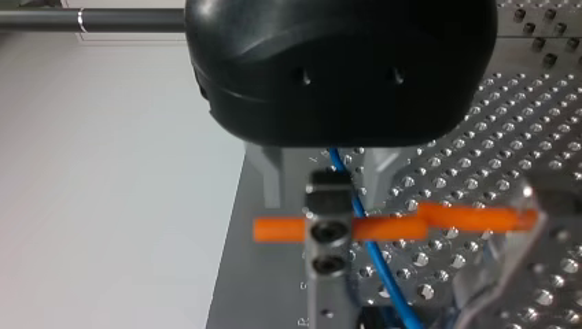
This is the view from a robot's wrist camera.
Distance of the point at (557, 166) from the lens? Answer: 285 millimetres
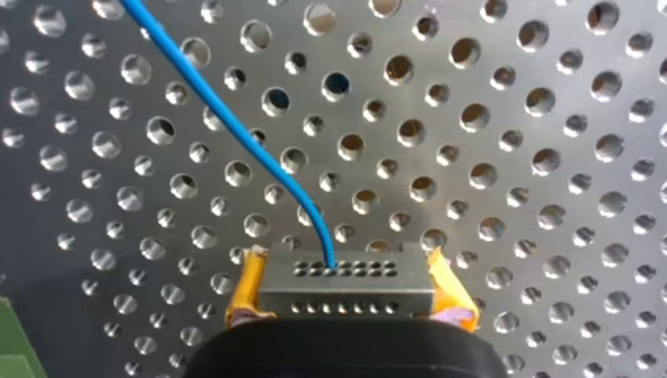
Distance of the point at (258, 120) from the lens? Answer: 155 millimetres
